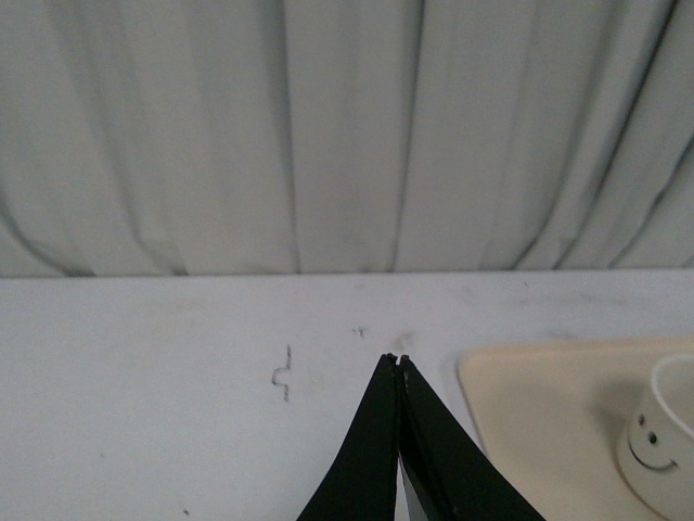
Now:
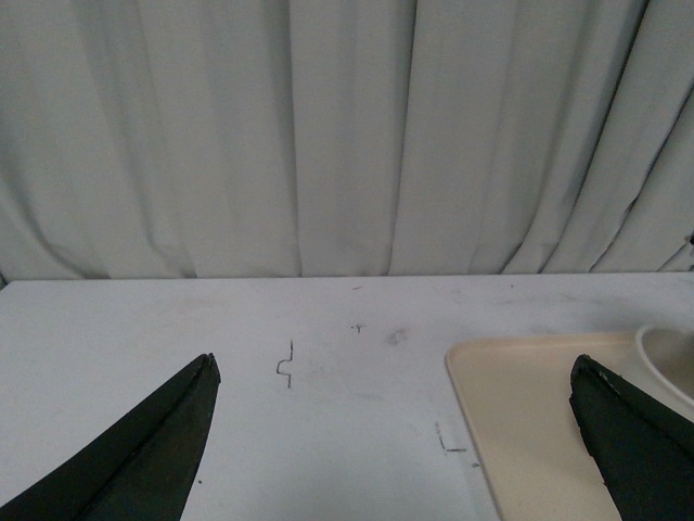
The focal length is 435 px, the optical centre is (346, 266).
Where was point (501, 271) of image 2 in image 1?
[514, 268]
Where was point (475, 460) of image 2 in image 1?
hidden
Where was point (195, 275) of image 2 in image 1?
[186, 272]
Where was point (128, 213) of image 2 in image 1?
[110, 207]
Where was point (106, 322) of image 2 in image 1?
[89, 326]
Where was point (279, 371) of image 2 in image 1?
[274, 381]
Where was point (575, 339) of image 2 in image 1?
[596, 344]
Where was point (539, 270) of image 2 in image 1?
[555, 266]
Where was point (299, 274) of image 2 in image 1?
[298, 271]
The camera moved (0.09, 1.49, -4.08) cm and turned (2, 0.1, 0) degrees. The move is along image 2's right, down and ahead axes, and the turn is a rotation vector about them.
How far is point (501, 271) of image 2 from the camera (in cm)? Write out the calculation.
Same point in image 1: (514, 268)
Lens distortion: small
With the camera's turn undone = (514, 268) rotated by (-2, -0.1, 0) degrees = (513, 283)
Parallax in x = 513 - 501 = 12 px
Pixels from centre = 513 - 346 = 167 px
Depth = (focal length * move right - pixels from centre * move ahead) / parallax = (435 * 0.09 - 167 * (-4.08)) / 12 = (39.15 - (-681.36)) / 12 = 720.51 / 12 = 60.0 cm
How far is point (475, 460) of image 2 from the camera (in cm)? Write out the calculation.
Same point in image 1: hidden, so can't triangulate
Depth ≈ 35.7 cm
